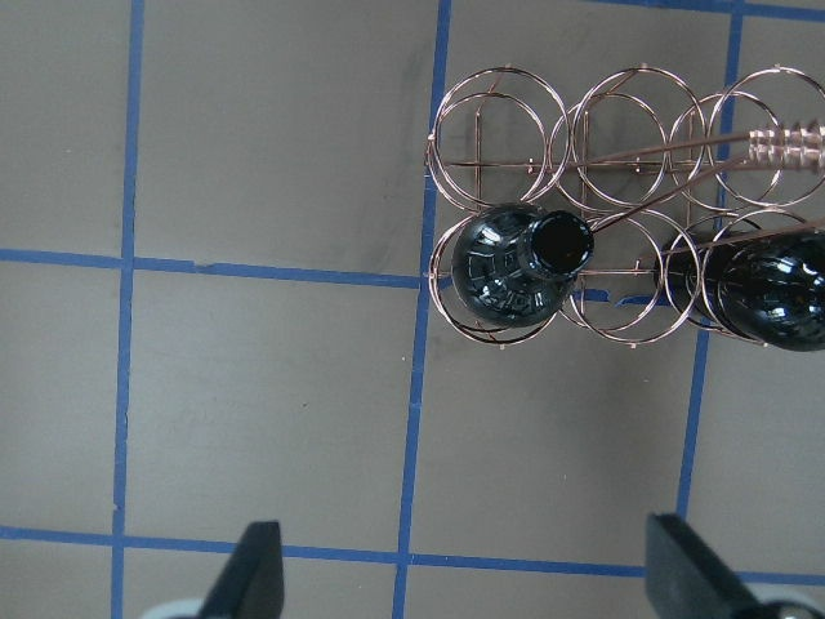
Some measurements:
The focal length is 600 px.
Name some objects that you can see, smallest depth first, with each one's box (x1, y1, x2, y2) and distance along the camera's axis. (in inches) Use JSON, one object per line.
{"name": "dark glass bottle", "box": [451, 204, 593, 328], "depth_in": 12.0}
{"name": "dark glass bottle", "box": [669, 232, 825, 351], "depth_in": 13.3}

